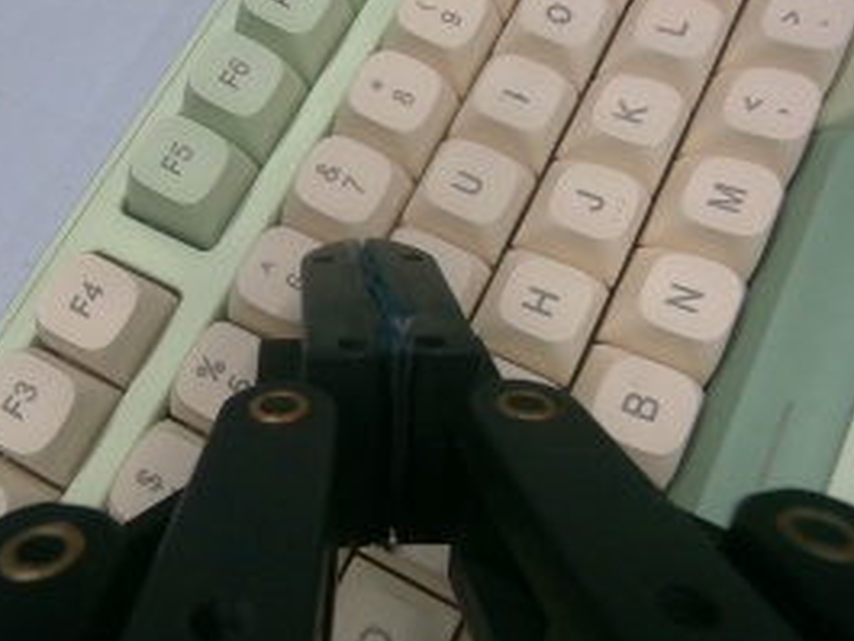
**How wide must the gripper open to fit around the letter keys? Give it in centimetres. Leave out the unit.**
1.6

